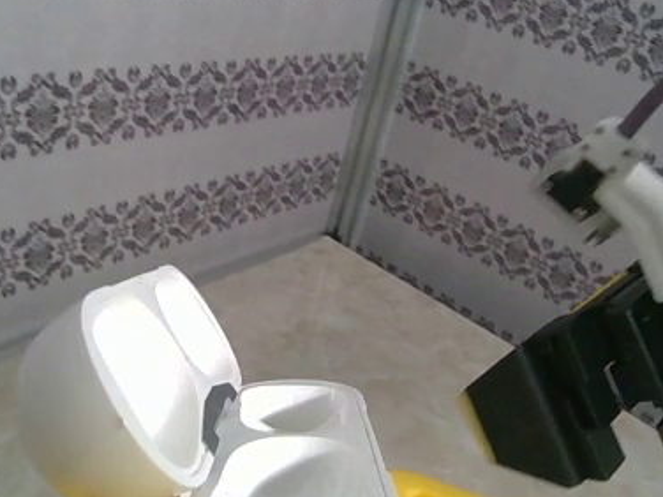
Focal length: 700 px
Which has the larger distance to the camera, the spot at 649,307 or the spot at 230,201?
spot at 230,201
Which of the spot at 492,187 or the spot at 274,48 is the shorter distance from the camera?
spot at 274,48
Tell me how far it is between the spot at 328,349 and the spot at 649,307. In centimetres, please. A rough figure will do.
46
Is the camera closer to the spot at 328,349 than to the spot at 457,464?
No.
How far is the spot at 476,362 from where the picture was taken in centimetres? A rough figure will do.
75
What's the spatial distance between the spot at 457,464 and the spot at 476,362 in centimetres? A rough figure will do.
17
If you measured straight from the spot at 492,187 to the spot at 230,201 with a ruler, what would you get in centimetres? A rough figure will do.
31
